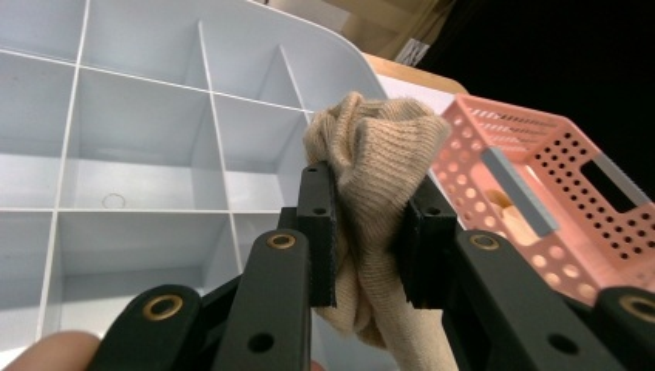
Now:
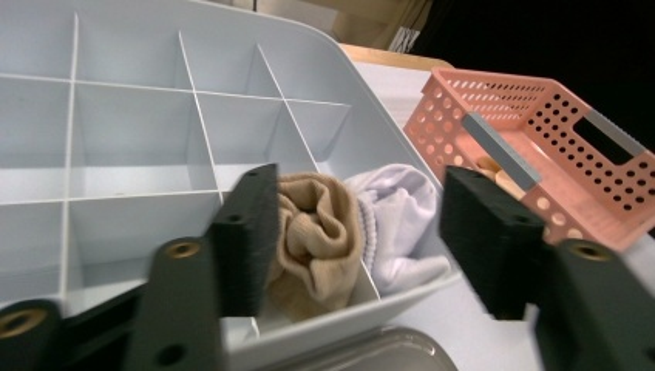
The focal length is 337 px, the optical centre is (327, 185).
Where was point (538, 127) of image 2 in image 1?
[544, 163]
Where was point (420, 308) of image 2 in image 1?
hidden
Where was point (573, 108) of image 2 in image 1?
[582, 150]
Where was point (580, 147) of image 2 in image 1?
[584, 189]
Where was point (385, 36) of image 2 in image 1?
[394, 45]
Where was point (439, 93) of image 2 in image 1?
[458, 120]
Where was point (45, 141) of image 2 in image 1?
[37, 126]
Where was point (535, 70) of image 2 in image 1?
[539, 100]
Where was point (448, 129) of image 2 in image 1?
[465, 159]
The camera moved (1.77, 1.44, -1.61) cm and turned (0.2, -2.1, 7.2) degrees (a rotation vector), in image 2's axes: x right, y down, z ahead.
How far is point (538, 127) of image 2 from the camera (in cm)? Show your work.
In image 1: (544, 163)
Lens distortion: small
Without the rotation = (544, 163) rotated by (-0.2, 2.1, -7.2) degrees = (557, 135)
Parallax in x = 557 − 538 = 19 px
Pixels from centre = 557 − 327 = 230 px
Depth = (focal length × move right − pixels from centre × move ahead) / parallax = (337 × 1.77 − 230 × (-1.61)) / 19 = (596.49 − (-370.3)) / 19 = 966.79 / 19 = 50.9 cm
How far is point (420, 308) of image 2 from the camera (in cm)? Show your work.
In image 1: hidden, so can't triangulate
Estimated depth ≈ 23.7 cm
